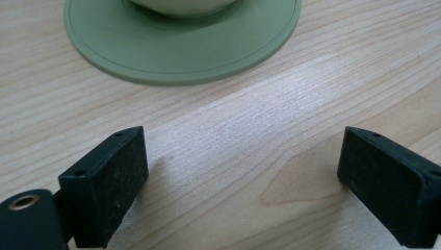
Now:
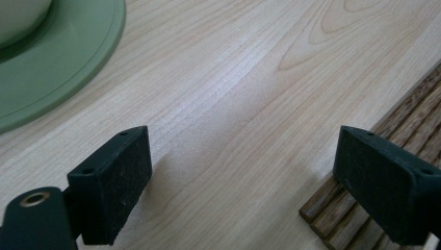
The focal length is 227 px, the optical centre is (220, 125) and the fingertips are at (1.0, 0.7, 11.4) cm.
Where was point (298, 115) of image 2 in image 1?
out of view
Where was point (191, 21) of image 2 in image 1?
[364, 24]
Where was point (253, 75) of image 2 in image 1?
[434, 87]
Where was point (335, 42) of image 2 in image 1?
out of view
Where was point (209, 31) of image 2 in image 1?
[383, 37]
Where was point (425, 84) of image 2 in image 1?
out of view
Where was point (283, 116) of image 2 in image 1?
out of view
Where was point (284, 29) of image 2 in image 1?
out of view
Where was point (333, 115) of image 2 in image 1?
out of view
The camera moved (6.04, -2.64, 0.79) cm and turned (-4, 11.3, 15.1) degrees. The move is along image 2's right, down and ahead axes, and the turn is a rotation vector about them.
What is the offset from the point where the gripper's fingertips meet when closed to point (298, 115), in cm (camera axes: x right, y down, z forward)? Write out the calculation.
In image 1: out of view, so can't triangulate
Depth by eye ~ 12.0 cm
Right of the camera = (x - centre x) * depth / focal length = (298 - 220) * 12.0 / 227 = 4.1 cm
Down from the camera = (y - centre y) * depth / focal length = (115 - 125) * 12.0 / 227 = -0.5 cm
Offset = (right, down, depth) - fingertips = (4.1, -0.5, 12.0) - (1.0, 0.7, 11.4) = (3.1, -1.2, 0.6) cm
Is that point where the fingertips would close? maybe
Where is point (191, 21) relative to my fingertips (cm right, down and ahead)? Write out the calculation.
In image 1: (364, 24)
Lens distortion: small
Without the rotation = (364, 24) rotated by (4, -11.3, -15.1) degrees = (282, -13)
Parallax in x = 282 - 191 = 91 px
Pixels from centre = 282 - 220 = 62 px
Depth = (focal length * move right - pixels from centre * move ahead) / parallax = (227 * 6.04 - 62 * 0.79) / 91 = (1371.08 - 48.98) / 91 = 1322.1 / 91 = 14.5 cm
Right of the camera = (x - centre x) * depth / focal length = (191 - 220) * 14.5 / 227 = -1.9 cm
Down from the camera = (y - centre y) * depth / focal length = (21 - 125) * 14.5 / 227 = -6.6 cm
Offset = (right, down, depth) - fingertips = (-1.9, -6.6, 14.5) - (1.0, 0.7, 11.4) = (-2.9, -7.3, 3.1) cm
Is that point where the fingertips would close? no
